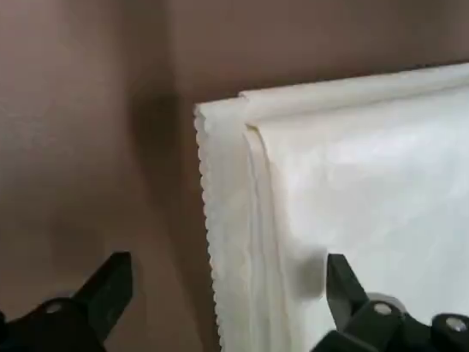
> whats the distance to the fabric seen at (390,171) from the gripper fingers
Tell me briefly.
About 8.9 centimetres.
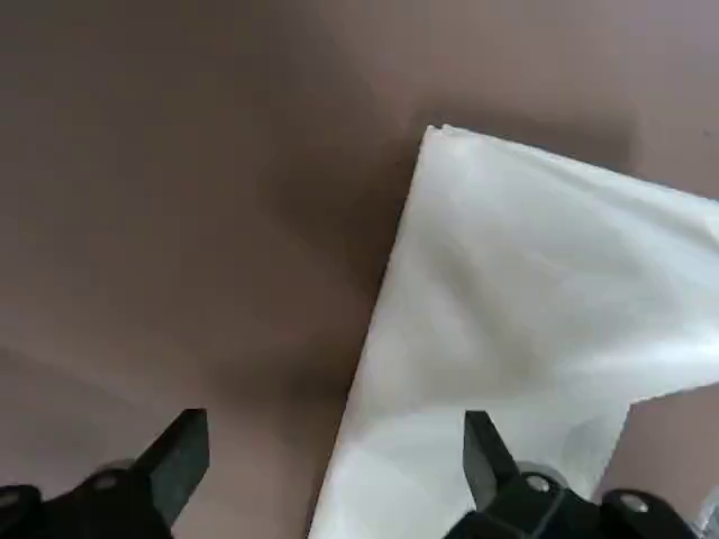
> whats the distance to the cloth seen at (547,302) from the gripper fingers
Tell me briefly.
About 11.4 centimetres.
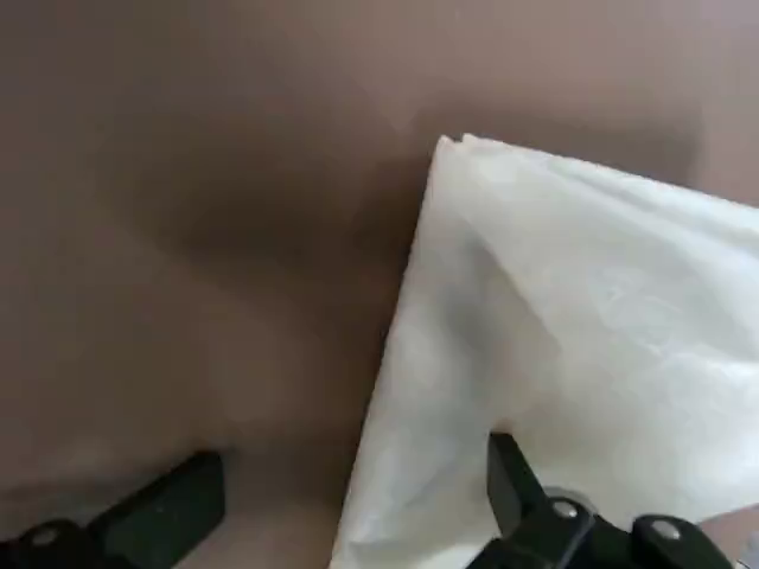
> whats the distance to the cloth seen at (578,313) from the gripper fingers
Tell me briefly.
About 8.6 centimetres.
